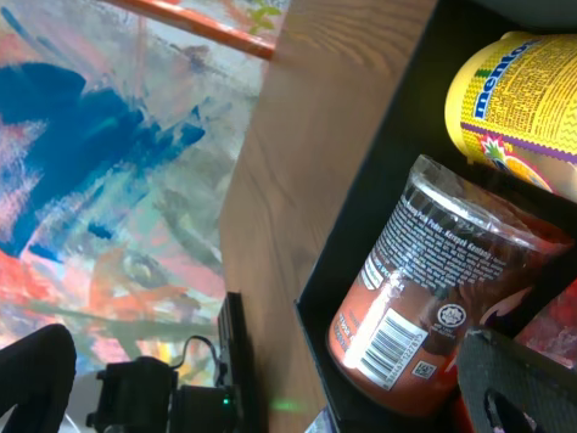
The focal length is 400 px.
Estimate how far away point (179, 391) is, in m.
0.47
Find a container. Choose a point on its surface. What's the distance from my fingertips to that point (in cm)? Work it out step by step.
Where the fingertips would meet: pixel (264, 356), depth ≈ 9.5 cm
Container: pixel (461, 251), depth ≈ 15.2 cm
Forward = object depth − fingertip depth = 15.2 − 9.5 = 5.7 cm
Right of the fingertips ≈ 7.6 cm
Down from the fingertips ≈ -2.0 cm
Total distance = √(forward² + right² + down²) = √(5.7² + 7.6² + (-2.0)²) = 9.7 cm
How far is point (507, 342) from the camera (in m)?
0.08
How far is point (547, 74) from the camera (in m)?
0.13
